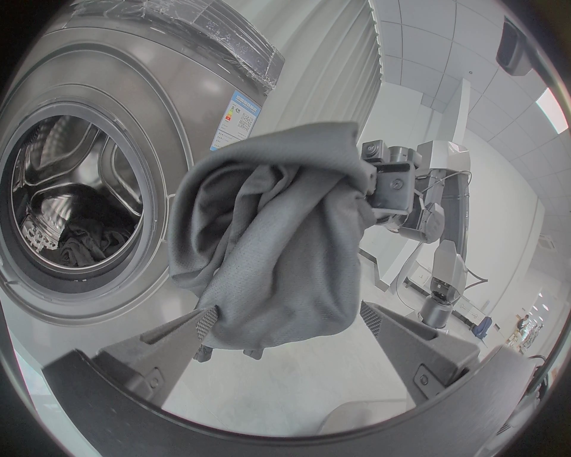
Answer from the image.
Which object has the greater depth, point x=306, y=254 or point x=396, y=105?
Point x=396, y=105
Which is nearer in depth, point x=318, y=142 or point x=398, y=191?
Point x=318, y=142
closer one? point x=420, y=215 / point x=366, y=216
Point x=366, y=216
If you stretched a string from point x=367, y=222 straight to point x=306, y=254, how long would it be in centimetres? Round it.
6 cm
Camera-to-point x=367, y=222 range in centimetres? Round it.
12 cm
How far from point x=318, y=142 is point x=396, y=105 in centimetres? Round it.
307 cm
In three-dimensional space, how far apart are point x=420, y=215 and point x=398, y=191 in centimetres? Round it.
13 cm
